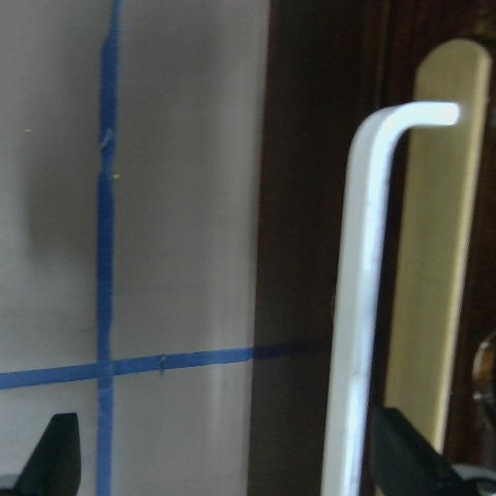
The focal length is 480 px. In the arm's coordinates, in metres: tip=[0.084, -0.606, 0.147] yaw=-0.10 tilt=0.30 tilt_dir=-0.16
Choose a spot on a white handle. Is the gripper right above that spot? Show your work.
White handle: at (380, 131)
Spot straight below the gripper: (135, 310)
Offset right in the image: about 0.054 m
Offset up in the image: about 0.094 m
Image right, in the arm's axes = (cos(yaw), sin(yaw)) = (cos(-0.10), sin(-0.10)) = (0.995, -0.100)
Image up, in the arm's axes = (-sin(yaw), cos(yaw)) = (0.100, 0.995)
Move = offset right * image right + offset up * image up = 0.054 * (0.995, -0.100) + 0.094 * (0.100, 0.995) = (0.063, 0.088) m
Target = tip + move = (0.084, -0.606) + (0.063, 0.088) = (0.147, -0.518) m
Distance to move = sqrt(0.063^2 + 0.088^2) = 0.108 m
Lined up (within 0.02 m)? 0.108 >= 0.02, so no
